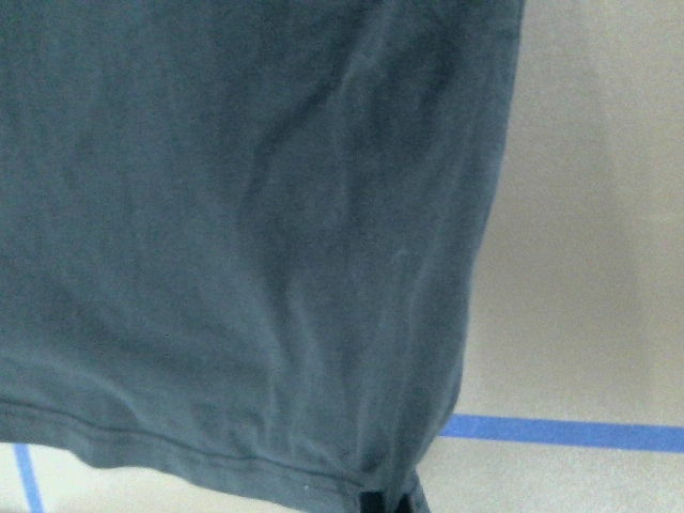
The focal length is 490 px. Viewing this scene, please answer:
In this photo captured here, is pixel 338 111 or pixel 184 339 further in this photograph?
pixel 184 339

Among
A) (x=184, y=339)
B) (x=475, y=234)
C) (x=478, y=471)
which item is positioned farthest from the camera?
(x=184, y=339)

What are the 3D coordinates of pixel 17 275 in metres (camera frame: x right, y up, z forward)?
(-0.154, -0.010, 0.234)

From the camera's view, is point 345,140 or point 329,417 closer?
point 345,140

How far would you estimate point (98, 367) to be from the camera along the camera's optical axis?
23.0 cm

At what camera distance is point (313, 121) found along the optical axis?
18.2 cm

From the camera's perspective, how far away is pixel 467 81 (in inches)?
6.49

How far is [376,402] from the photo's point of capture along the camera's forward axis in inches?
7.54

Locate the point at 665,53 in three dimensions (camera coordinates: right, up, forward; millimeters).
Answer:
(99, 62, 151)

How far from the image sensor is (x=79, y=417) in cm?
24.5

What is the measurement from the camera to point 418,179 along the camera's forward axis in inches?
6.89

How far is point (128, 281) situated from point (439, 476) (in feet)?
0.508

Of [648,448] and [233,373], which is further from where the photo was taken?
[233,373]

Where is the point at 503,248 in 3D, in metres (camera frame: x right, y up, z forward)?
(0.056, 0.002, 0.174)

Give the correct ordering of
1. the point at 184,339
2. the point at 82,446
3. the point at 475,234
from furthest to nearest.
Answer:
1. the point at 82,446
2. the point at 184,339
3. the point at 475,234

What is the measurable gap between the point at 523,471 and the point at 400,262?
0.093 meters

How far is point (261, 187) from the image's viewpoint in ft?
0.629

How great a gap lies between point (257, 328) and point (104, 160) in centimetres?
9.6

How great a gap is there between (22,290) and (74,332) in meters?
0.033

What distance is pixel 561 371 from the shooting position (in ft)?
0.580

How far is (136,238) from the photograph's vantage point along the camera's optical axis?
0.212 meters

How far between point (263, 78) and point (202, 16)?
3.3cm

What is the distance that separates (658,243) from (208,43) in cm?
17.4
